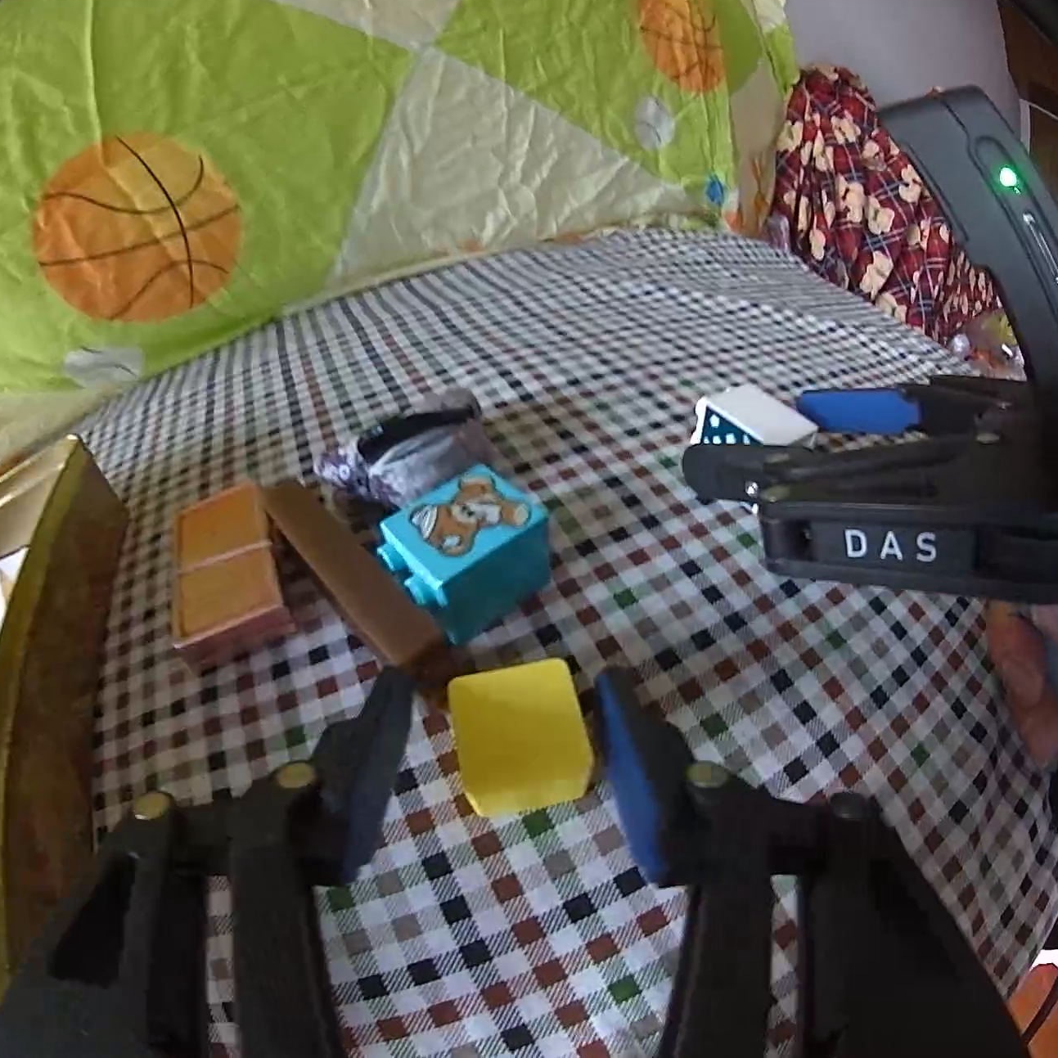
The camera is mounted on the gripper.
what move in the camera's directions, left/right, up/down and forward/back, gets the yellow block seen at x=519, y=737 to where the tan wooden box seen at x=229, y=576 is?
a. right by 10 centimeters, then up by 3 centimeters, then forward by 5 centimeters b. left by 10 centimeters, then down by 3 centimeters, then forward by 5 centimeters c. left by 10 centimeters, then up by 3 centimeters, then forward by 5 centimeters d. right by 10 centimeters, then down by 3 centimeters, then forward by 5 centimeters
c
Looking at the picture, would you say the teal bear block seen at x=470, y=551 is left or right of the tan wooden box seen at x=229, y=576?
a. left b. right
b
To reach the long brown bar, does the yellow block seen at x=519, y=737 need to go left or right, judging by the image?
a. right b. left
b
